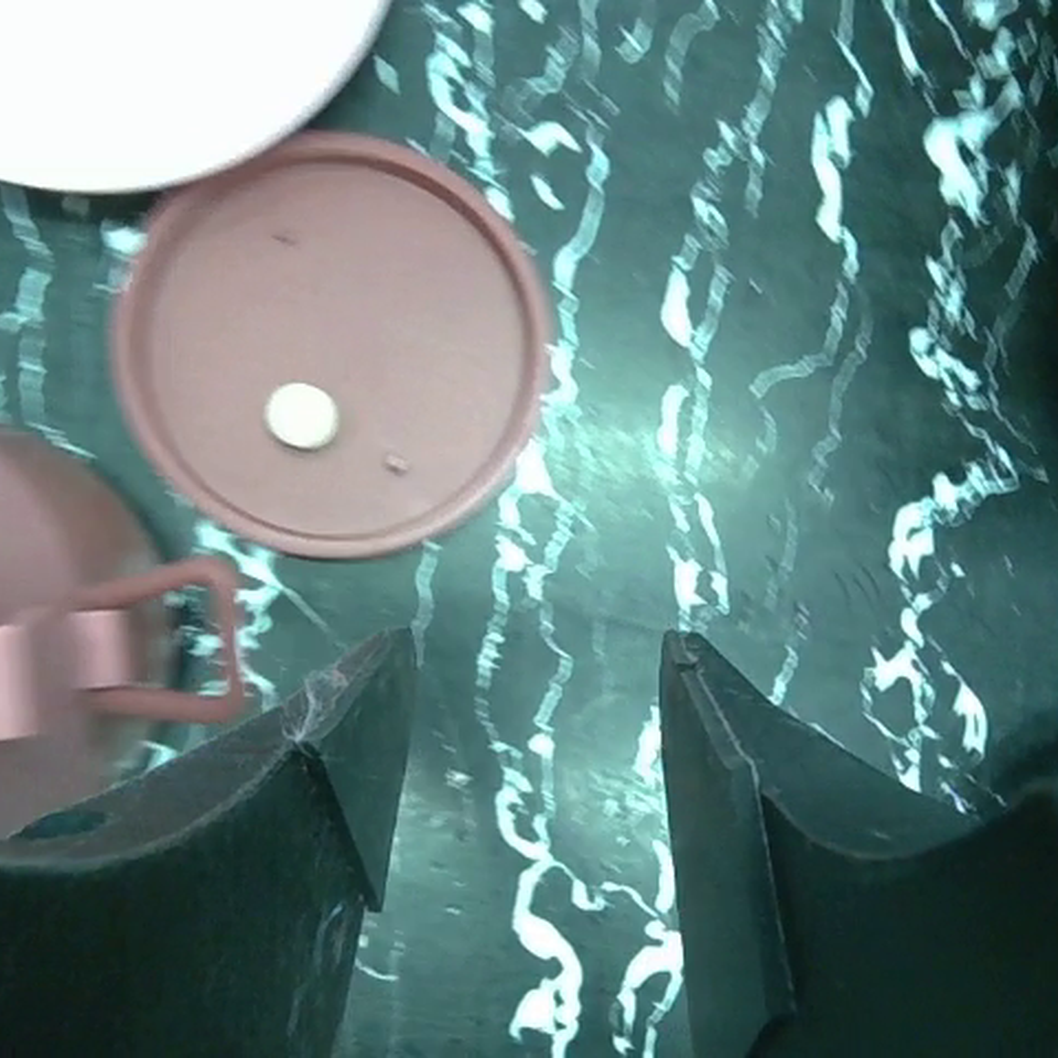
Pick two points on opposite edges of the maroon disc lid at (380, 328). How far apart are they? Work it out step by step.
Real size ≈ 14.4 cm
Edges: (140, 437), (529, 261)
Size in the image = √((529 − 140)² + (437 − 261)²) = 427 px
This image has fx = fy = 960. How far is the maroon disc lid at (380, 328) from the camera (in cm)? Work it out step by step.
Depth = focal length × real size ÷ size in the image = 960 × 14.4 ÷ 427 = 32.4 cm
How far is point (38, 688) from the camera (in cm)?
18.0
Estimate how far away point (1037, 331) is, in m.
0.379
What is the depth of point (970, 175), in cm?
37.5
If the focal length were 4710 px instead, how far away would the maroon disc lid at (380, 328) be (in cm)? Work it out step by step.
Depth = focal length × real size ÷ size in the image = 4710 × 14.4 ÷ 427 = 158.8 cm
